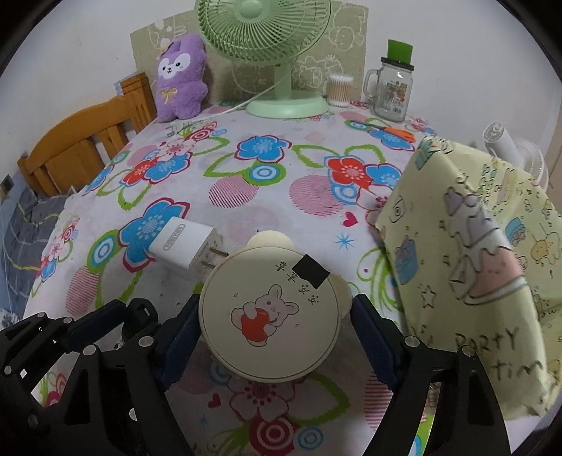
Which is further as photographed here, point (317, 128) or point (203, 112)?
point (203, 112)

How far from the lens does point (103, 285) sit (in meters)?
0.152

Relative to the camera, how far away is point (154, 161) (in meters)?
0.282

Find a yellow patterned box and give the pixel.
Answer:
(471, 253)

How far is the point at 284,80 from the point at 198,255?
0.386 metres

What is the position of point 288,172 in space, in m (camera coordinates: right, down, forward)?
(0.010, -0.077, 0.238)

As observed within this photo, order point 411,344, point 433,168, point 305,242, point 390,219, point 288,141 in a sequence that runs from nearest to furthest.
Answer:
point 411,344
point 433,168
point 390,219
point 305,242
point 288,141

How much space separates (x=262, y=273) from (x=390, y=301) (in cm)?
9.9

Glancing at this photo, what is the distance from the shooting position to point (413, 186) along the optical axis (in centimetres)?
11.1

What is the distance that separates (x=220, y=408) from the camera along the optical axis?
3.91 inches

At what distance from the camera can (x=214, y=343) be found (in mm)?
92

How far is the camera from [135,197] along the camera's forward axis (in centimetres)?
22.8

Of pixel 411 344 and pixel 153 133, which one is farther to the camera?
pixel 153 133

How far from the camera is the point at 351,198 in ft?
0.684

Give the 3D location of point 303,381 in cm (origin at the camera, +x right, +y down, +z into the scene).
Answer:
(1.5, 8.6, 11.1)

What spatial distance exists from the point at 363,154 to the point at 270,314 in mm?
254

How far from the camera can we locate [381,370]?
6.7 cm
